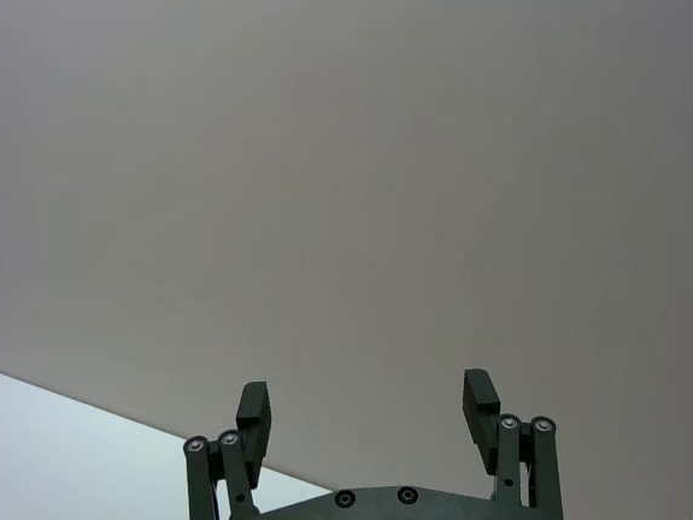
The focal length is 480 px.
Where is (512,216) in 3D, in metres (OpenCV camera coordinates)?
(0.113, -0.030, 0.319)

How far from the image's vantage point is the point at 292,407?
0.430 metres

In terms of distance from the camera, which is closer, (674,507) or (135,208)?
(674,507)

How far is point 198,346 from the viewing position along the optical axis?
46.0 cm

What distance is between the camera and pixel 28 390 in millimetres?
535

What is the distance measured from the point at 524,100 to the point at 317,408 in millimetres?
298

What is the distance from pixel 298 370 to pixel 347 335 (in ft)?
0.203

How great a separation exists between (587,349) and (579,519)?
13.2 cm

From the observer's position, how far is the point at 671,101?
0.881ft

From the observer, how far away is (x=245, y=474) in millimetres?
137

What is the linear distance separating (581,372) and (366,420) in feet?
0.572

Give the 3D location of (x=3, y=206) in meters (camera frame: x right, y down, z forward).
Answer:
(-0.377, -0.059, 0.522)

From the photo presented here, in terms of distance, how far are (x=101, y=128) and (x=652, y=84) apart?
445 millimetres

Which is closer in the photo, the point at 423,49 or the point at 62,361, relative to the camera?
the point at 423,49

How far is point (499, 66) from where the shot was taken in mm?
303

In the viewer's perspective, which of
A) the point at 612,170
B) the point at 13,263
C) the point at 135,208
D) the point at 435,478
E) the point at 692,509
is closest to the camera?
the point at 612,170

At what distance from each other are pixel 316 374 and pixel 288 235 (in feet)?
0.405

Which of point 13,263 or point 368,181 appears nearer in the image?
point 368,181

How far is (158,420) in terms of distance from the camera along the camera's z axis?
499mm

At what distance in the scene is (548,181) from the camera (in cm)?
30.5

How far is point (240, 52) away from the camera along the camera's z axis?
377mm

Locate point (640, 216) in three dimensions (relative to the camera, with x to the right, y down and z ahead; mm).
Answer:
(182, -27, 288)

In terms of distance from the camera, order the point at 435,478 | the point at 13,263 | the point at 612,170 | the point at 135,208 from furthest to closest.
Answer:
the point at 13,263
the point at 135,208
the point at 435,478
the point at 612,170
